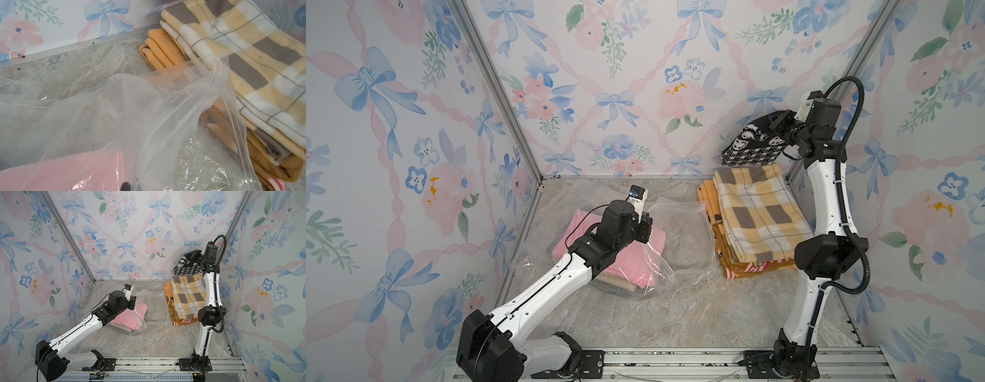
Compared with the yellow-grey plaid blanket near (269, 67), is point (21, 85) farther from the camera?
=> Nope
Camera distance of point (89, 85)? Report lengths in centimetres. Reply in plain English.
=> Approximately 42.2 centimetres.
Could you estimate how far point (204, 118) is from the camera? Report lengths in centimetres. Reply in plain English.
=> 43.1 centimetres.
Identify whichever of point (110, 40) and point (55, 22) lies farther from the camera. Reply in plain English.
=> The farther one is point (110, 40).
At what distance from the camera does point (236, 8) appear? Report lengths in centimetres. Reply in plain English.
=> I'd estimate 54.9 centimetres.
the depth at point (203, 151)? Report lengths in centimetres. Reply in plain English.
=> Its depth is about 39.4 centimetres.
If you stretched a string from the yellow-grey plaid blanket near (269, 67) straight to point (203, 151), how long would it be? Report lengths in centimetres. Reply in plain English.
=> Close to 24.3 centimetres.
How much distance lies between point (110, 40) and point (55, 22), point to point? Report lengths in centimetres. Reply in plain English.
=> Roughly 15.7 centimetres.
